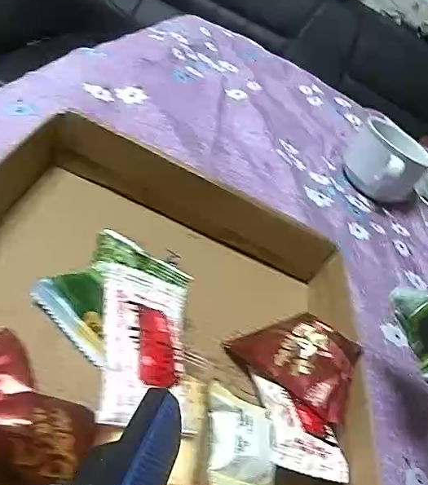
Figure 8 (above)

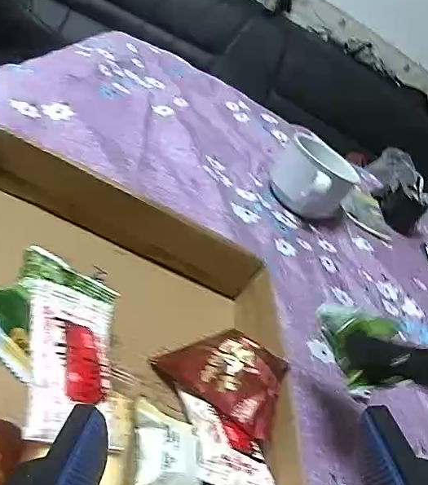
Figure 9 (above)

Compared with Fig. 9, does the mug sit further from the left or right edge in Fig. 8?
left

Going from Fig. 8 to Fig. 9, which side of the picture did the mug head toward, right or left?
left

